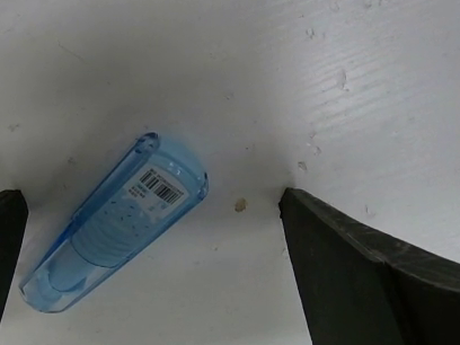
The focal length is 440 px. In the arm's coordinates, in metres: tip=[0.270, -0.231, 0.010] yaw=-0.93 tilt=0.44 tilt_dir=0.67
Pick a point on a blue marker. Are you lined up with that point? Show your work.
Blue marker: at (158, 182)
Going straight down, the gripper lands at: (152, 197)
Error right in the picture: about 0.003 m
Error up in the picture: about 0.014 m
Picture right, in the arm's axes = (cos(yaw), sin(yaw)) = (cos(-0.93), sin(-0.93)) = (0.598, -0.802)
Picture up, in the arm's axes = (-sin(yaw), cos(yaw)) = (0.802, 0.598)
Move = error right * picture right + error up * picture up = 0.003 * (0.598, -0.802) + 0.014 * (0.802, 0.598) = (0.013, 0.006) m
Goal = tip + move = (0.270, -0.231) + (0.013, 0.006) = (0.283, -0.225) m
Distance to move = sqrt(0.013^2 + 0.006^2) = 0.014 m
Lined up (within 0.02 m)? 0.014 < 0.02, so yes
